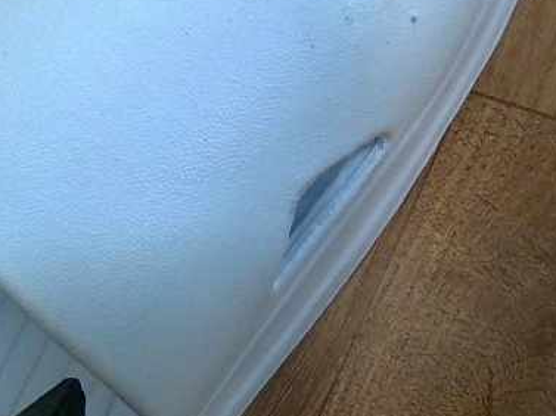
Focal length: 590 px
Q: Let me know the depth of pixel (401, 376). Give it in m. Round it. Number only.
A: 0.12
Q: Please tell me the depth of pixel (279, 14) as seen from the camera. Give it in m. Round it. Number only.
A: 0.09
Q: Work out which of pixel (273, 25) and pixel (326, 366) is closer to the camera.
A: pixel (273, 25)
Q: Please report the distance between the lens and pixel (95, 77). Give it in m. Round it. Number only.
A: 0.08
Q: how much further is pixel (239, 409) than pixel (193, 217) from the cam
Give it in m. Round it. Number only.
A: 0.04
